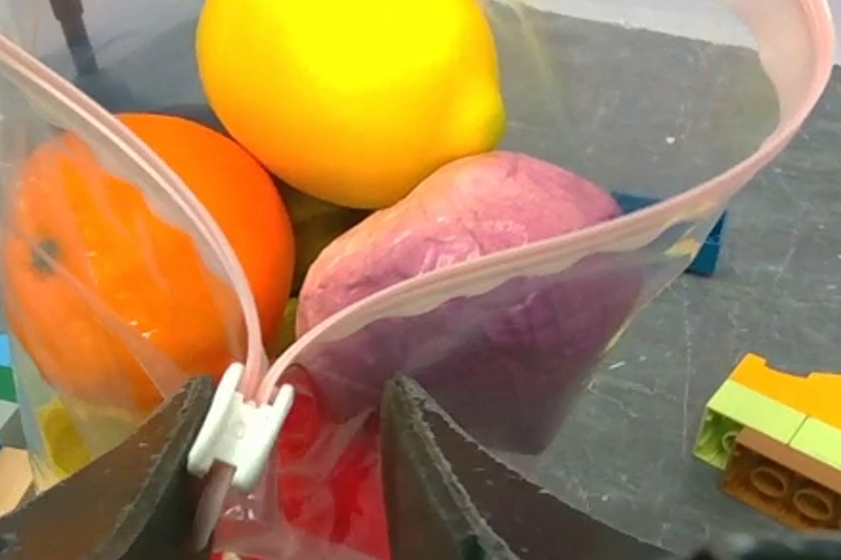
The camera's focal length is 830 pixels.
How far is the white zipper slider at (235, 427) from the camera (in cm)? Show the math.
Physical span ≈ 1.1 cm
Endpoints: (207, 415), (274, 443)
Span in pixels = √((274 - 207)² + (443 - 415)²) = 73 px
Distance = focal length × physical span / span in pixels = 830 × 1.1 / 73 = 12.5 cm
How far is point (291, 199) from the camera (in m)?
0.21
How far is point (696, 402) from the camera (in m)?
0.37
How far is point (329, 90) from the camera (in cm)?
18.9
